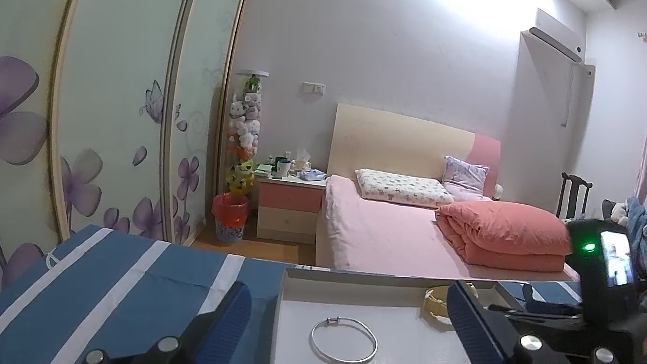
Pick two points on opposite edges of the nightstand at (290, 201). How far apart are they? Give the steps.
Physical span ≈ 46.7 cm
Opposite edges: (286, 241), (293, 176)
Span in the image = sqrt((293 - 286)^2 + (241 - 176)^2) = 65 px
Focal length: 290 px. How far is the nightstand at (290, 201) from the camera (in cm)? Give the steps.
Distance from the camera = focal length * physical span / span in the image = 290 * 46.7 / 65 = 208.4 cm
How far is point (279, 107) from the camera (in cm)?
204.8
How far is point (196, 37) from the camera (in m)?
1.227
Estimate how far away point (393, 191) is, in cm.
182.8
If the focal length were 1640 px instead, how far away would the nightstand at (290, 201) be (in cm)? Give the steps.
Distance from the camera = focal length * physical span / span in the image = 1640 * 46.7 / 65 = 1178.3 cm
